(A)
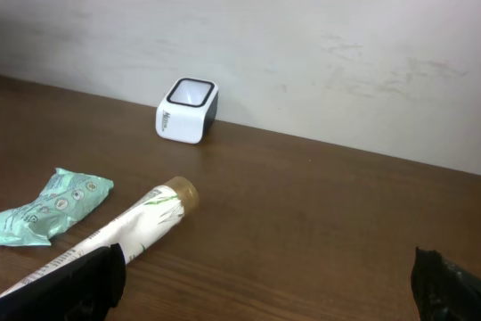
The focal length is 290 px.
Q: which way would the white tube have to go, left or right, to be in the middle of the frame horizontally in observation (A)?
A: right
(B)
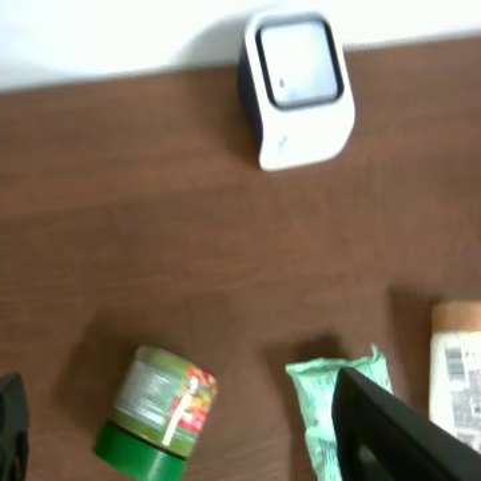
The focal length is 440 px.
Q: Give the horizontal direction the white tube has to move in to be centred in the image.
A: left
